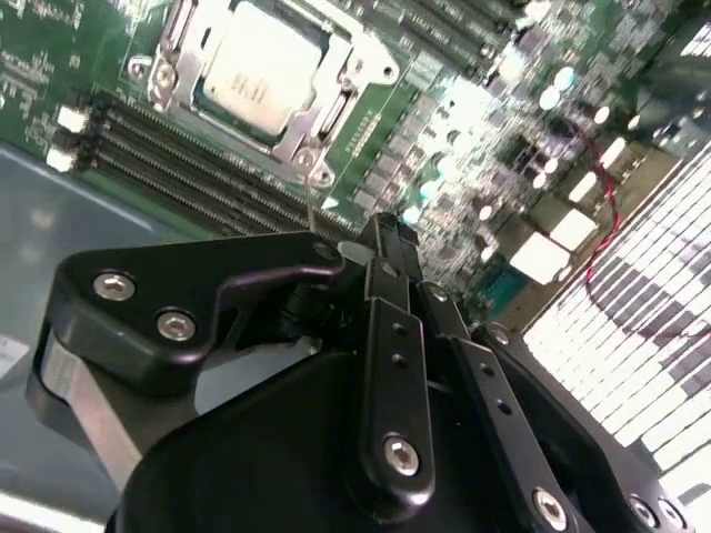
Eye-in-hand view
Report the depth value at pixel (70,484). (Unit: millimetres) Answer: ~108 mm
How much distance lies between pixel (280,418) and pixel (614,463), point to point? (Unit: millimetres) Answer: ~66 mm
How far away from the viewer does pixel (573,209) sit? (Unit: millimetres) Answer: ~195 mm
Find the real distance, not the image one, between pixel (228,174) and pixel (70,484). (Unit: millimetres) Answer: ~143 mm
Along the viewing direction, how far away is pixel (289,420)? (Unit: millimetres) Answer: ~71 mm
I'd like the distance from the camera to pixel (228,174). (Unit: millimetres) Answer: ~212 mm
